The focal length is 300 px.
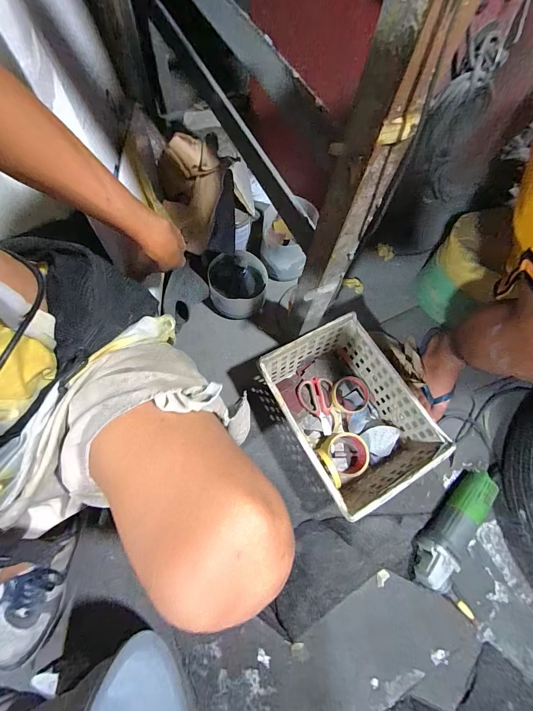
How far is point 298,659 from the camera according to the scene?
0.511m

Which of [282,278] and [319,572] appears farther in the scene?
[282,278]

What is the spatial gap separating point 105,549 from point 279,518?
1.756 ft

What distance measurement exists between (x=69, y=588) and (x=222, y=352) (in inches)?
20.81

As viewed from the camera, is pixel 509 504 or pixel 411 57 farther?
pixel 509 504

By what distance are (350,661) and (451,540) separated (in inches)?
10.65

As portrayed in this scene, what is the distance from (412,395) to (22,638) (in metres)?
0.773

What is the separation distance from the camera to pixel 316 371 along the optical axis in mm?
704

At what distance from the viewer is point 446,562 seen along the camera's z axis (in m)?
0.532

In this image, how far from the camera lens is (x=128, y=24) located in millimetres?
702

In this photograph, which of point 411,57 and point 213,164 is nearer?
point 411,57

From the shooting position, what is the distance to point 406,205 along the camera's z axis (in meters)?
1.002

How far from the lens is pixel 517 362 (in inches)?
14.47

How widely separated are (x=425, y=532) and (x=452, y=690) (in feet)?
0.751

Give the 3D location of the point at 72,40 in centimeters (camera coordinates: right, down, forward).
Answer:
(-22.7, -37.0, 35.5)

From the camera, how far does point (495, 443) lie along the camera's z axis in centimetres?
69.1

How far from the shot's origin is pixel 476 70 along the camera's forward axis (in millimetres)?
577

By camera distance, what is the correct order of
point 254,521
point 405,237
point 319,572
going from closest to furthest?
point 254,521 < point 319,572 < point 405,237

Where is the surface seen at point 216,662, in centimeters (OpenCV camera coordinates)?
(-8.2, 50.8, 50.0)

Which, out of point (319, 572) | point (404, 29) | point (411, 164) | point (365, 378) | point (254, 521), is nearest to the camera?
point (254, 521)

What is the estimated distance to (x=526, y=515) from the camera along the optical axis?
562mm

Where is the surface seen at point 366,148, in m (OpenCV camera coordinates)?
(0.101, -0.208, 0.304)

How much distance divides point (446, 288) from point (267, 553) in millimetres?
754
